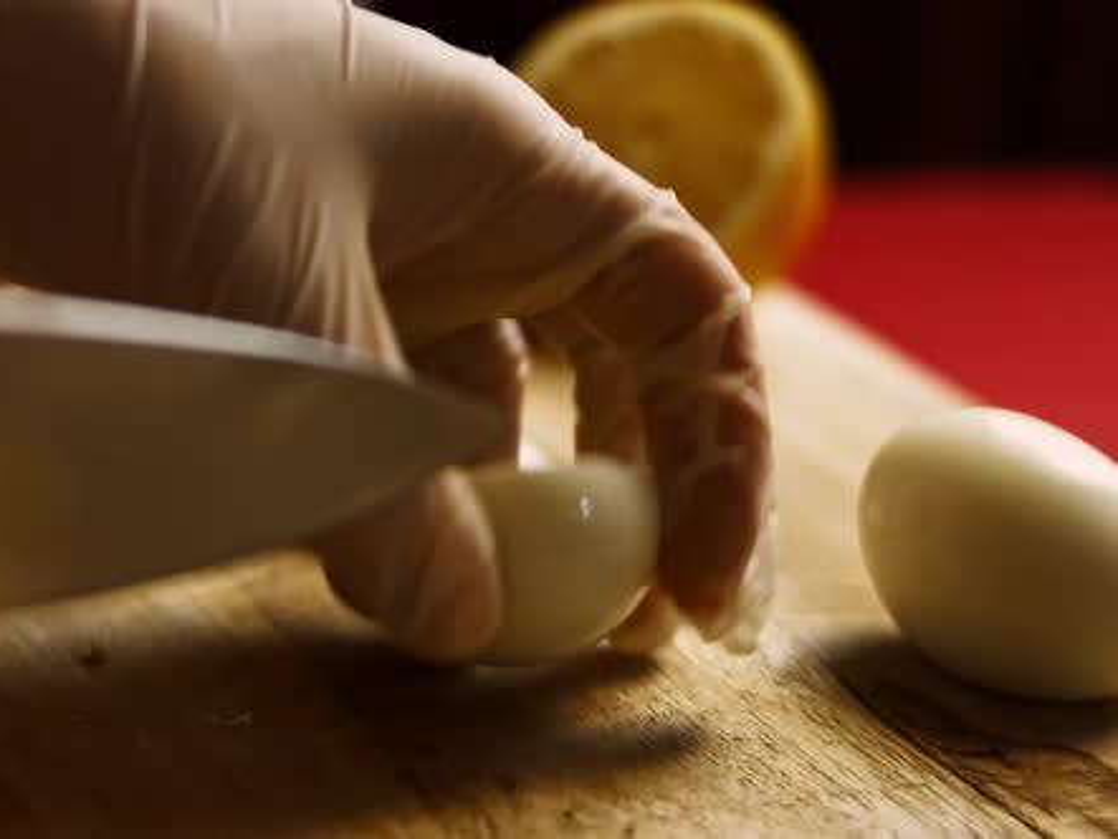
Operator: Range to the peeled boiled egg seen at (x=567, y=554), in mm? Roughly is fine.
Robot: approximately 488 millimetres
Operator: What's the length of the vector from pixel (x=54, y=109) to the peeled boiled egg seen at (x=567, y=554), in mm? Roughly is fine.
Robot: approximately 115 millimetres
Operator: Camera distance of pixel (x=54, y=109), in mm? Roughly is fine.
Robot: approximately 479 millimetres
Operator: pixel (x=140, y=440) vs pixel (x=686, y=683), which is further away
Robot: pixel (x=686, y=683)
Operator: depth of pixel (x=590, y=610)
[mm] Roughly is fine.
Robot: approximately 495 millimetres
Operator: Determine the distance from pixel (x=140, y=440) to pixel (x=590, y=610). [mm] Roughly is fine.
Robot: approximately 100 millimetres
